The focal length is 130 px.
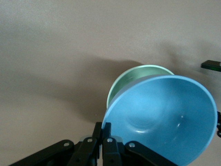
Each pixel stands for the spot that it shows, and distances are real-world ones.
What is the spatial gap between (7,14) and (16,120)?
0.630ft

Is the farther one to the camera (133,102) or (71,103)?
(71,103)

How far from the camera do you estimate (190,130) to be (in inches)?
6.54

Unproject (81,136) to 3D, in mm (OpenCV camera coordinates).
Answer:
(-66, 113, 291)

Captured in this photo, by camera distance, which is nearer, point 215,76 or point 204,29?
point 204,29

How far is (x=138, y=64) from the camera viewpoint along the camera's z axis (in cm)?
26.0

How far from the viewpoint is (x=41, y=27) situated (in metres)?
0.23

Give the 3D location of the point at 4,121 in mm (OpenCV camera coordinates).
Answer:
(-213, 74, 264)

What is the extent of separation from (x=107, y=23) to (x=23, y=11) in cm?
13.6

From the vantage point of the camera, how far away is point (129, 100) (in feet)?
0.59

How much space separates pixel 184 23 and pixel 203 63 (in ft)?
0.29

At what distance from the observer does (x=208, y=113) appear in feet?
0.47

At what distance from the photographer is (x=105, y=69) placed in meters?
0.26

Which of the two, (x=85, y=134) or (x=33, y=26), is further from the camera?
(x=85, y=134)

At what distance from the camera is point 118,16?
0.762 ft

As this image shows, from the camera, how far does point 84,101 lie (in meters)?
0.27

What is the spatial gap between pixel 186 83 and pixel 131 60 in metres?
0.13

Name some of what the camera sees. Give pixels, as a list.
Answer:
- sage green bowl (129, 78)
